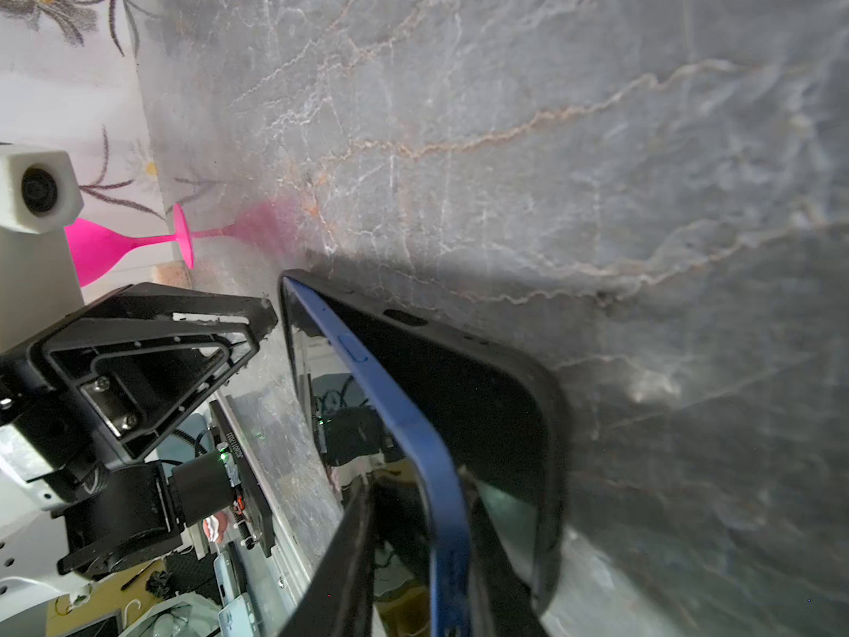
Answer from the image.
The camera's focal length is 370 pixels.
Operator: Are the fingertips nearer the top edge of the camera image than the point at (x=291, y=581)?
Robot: yes
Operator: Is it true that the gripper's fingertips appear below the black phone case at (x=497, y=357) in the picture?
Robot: yes
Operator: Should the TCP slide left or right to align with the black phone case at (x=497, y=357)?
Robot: right
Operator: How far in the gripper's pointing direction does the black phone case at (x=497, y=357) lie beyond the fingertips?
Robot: about 13 mm
